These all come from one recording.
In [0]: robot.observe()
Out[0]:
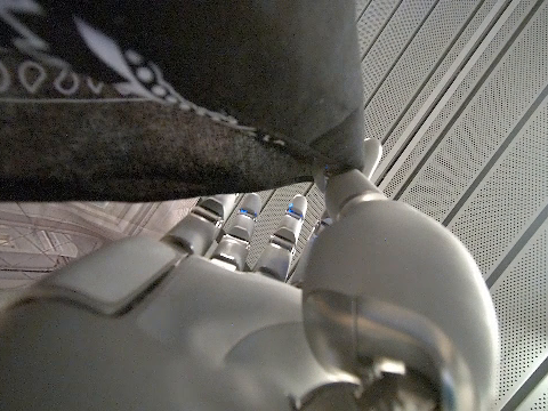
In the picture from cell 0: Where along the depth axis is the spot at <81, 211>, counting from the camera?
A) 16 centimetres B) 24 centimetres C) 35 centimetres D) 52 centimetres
D) 52 centimetres

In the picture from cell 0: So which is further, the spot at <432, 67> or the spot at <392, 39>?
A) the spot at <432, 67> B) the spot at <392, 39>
B) the spot at <392, 39>

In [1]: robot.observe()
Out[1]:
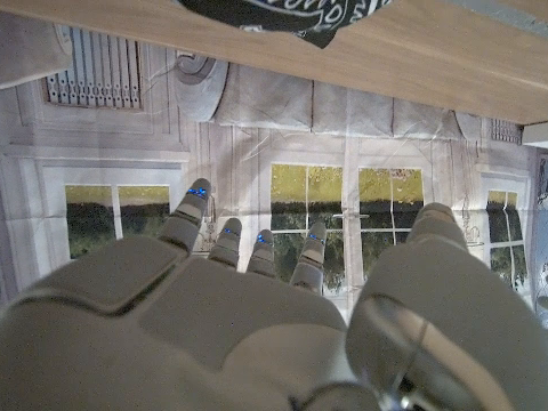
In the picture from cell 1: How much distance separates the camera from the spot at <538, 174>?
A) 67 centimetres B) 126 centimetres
A) 67 centimetres

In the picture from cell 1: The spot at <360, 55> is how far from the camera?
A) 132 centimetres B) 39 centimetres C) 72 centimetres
B) 39 centimetres

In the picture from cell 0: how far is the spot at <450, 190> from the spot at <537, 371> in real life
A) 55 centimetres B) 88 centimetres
A) 55 centimetres

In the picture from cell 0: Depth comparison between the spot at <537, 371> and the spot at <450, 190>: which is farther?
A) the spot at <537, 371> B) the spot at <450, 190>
B) the spot at <450, 190>

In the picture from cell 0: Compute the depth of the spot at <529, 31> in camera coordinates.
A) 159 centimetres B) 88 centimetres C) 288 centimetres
B) 88 centimetres

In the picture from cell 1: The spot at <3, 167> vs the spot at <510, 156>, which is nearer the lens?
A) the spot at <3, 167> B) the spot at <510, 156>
A) the spot at <3, 167>

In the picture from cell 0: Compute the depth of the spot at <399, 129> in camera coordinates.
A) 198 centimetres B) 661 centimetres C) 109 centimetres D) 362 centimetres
C) 109 centimetres

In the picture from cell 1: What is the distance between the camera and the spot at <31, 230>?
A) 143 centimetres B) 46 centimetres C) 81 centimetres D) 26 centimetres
B) 46 centimetres

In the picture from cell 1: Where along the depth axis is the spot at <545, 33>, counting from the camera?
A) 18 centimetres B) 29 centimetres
B) 29 centimetres

